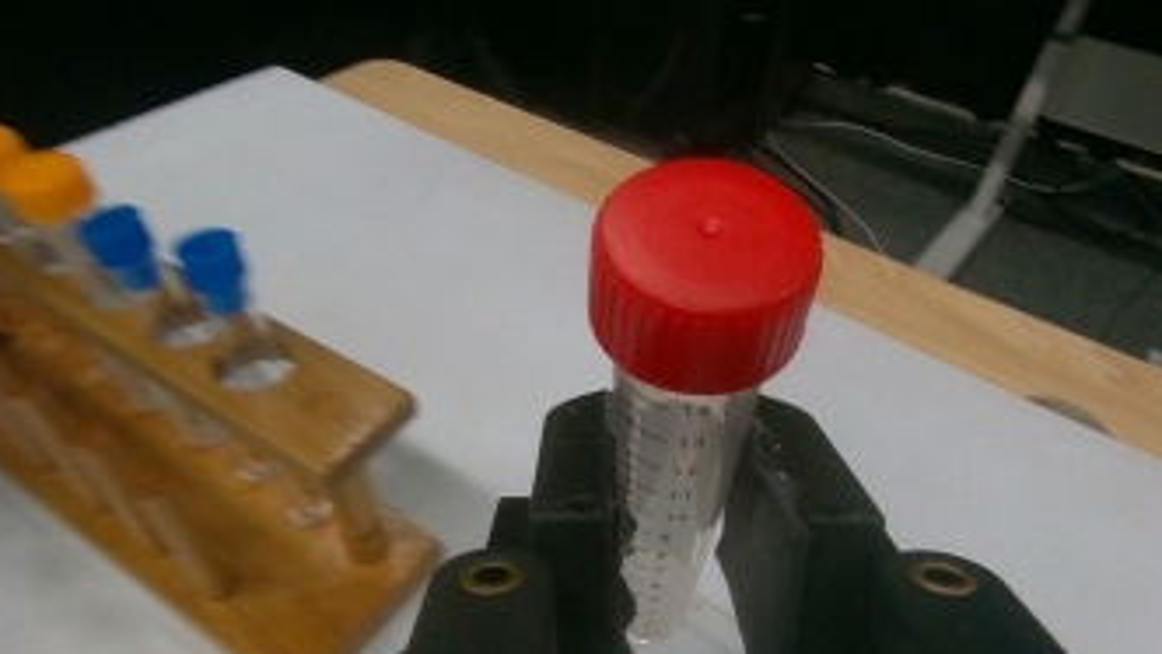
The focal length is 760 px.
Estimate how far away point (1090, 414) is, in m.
0.374
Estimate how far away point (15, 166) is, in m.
0.208
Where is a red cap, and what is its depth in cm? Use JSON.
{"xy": [705, 274], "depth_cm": 5.4}
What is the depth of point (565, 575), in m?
0.074
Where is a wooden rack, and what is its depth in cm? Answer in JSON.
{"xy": [85, 442], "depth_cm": 21.2}
